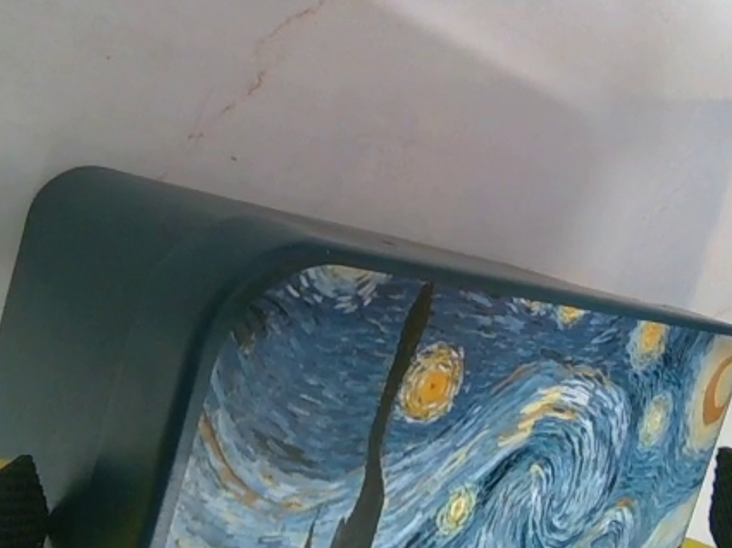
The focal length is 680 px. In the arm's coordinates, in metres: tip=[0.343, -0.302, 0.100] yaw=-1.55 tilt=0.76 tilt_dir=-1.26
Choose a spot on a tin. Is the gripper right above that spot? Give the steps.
Tin: at (412, 467)
Spot straight below the gripper: (363, 481)
Offset right in the image ≈ 0.009 m
Offset up in the image ≈ -0.002 m
Image right, in the arm's axes = (cos(yaw), sin(yaw)) = (cos(-1.55), sin(-1.55)) = (0.021, -1.000)
Image up, in the arm's axes = (-sin(yaw), cos(yaw)) = (1.000, 0.021)
Move = offset right * image right + offset up * image up = 0.009 * (0.021, -1.000) + (-0.002) * (1.000, 0.021) = (-0.002, -0.009) m
New position = tip + move = (0.343, -0.302) + (-0.002, -0.009) = (0.341, -0.311) m
Length of the move = sqrt((-0.002)^2 + (-0.009)^2) = 0.009 m
Lined up (within 0.02 m)? 0.009 < 0.02, so yes
